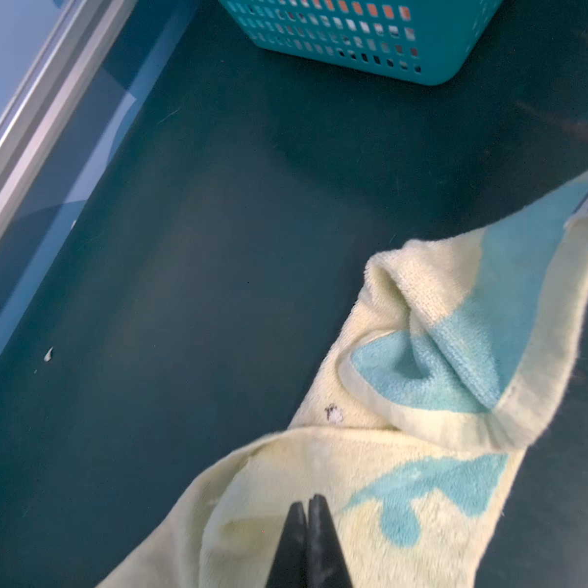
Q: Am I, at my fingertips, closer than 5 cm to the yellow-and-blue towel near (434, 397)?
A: no
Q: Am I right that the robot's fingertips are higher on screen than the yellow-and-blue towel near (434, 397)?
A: no
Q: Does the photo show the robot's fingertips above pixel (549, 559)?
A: yes
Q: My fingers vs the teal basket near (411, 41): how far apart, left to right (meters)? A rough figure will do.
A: 0.06 m right
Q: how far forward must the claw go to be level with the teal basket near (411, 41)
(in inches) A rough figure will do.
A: 7 in
